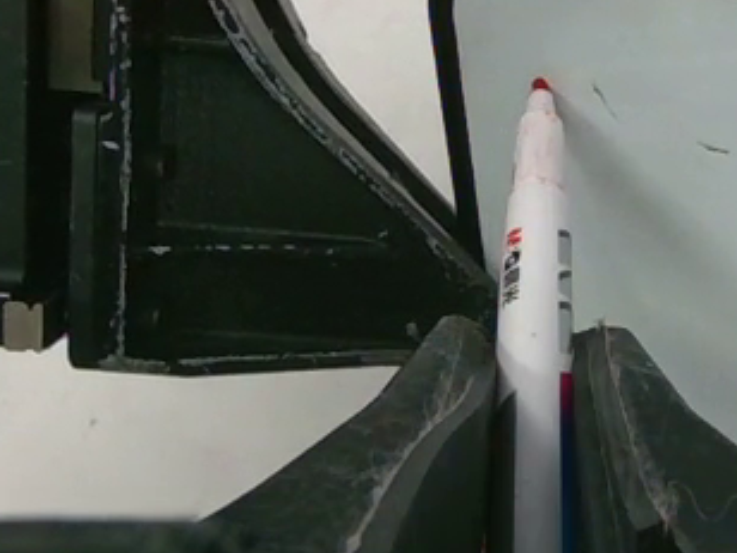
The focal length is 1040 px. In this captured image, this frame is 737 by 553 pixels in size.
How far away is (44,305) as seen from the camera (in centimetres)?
20.2

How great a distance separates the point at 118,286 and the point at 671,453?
0.137 meters

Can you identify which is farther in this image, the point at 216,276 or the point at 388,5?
the point at 388,5

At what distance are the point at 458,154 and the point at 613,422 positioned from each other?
0.396 feet

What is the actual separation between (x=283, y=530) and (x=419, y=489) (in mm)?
11

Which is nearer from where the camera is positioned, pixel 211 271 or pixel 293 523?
pixel 293 523

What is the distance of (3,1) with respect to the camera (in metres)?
0.187

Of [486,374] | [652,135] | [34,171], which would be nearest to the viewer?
[486,374]

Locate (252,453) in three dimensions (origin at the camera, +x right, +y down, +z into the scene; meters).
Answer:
(-0.041, 0.066, 0.410)

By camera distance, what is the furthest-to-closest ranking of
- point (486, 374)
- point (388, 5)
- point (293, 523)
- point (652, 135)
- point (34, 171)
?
point (388, 5) → point (34, 171) → point (652, 135) → point (486, 374) → point (293, 523)

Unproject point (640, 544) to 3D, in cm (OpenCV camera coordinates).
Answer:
(1.9, 1.8, 6.9)

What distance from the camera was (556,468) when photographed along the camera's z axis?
0.375 feet

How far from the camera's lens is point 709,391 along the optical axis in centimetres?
19.4

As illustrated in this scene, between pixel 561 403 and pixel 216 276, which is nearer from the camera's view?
pixel 561 403

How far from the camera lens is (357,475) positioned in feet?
0.293

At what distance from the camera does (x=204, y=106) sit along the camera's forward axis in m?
0.202

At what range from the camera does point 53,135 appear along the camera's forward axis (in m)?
0.200

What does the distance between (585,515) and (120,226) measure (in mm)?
125

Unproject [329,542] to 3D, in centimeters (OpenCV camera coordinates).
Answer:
(-0.2, 1.8, 7.4)

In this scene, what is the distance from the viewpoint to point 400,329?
0.714 feet

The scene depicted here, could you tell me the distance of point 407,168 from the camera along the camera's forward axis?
23.0cm

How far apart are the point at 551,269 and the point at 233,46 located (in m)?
0.088

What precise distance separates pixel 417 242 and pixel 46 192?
0.069 metres
